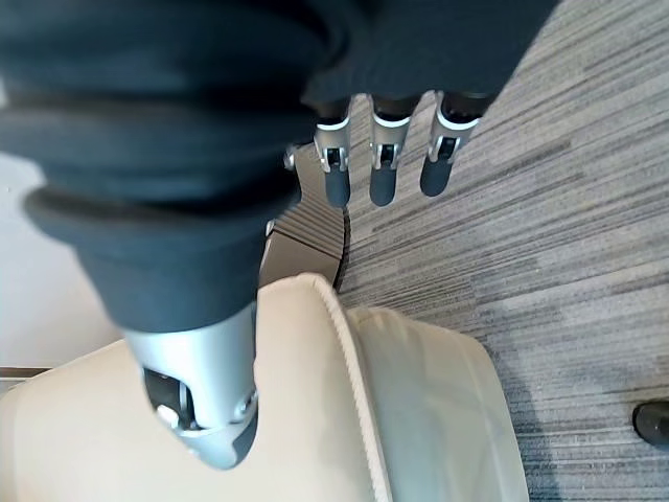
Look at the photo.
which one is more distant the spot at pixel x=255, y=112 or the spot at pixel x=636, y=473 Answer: the spot at pixel x=636, y=473
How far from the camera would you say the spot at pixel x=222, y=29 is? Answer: 42 mm
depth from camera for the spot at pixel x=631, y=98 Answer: 518 mm
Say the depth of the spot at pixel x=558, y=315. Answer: 516 mm
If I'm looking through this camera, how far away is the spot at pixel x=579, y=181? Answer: 538 mm
